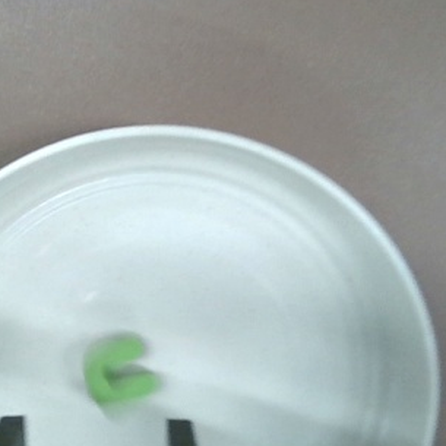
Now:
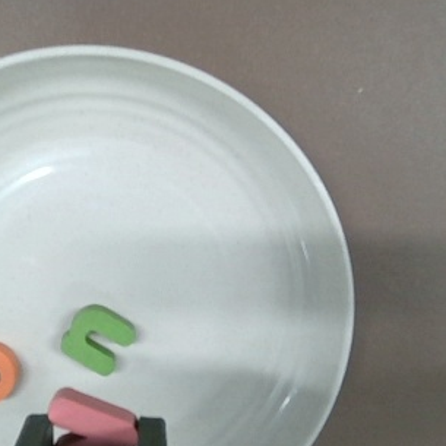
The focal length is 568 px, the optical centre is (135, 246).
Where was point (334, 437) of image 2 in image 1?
out of view
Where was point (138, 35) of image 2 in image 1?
[284, 127]
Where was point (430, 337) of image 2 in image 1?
out of view
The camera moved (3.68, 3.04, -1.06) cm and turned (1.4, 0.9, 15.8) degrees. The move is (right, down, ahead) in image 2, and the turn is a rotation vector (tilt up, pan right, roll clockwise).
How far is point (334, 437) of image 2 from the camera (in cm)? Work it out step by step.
Same point in image 1: out of view, so can't triangulate
Estimated depth: about 24.7 cm
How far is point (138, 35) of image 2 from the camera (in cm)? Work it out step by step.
Same point in image 1: (284, 127)
Lens distortion: small
With the camera's turn undone = (284, 127) rotated by (-1.4, -0.9, -15.8) degrees = (238, 107)
Shift in x = 238 - 138 = 100 px
Pixels from centre = 238 - 135 = 103 px
Depth = (focal length * move right - pixels from centre * move ahead) / shift = (568 * 3.68 - 103 * (-1.06)) / 100 = (2090.24 - (-109.18)) / 100 = 2199.42 / 100 = 22.0 cm
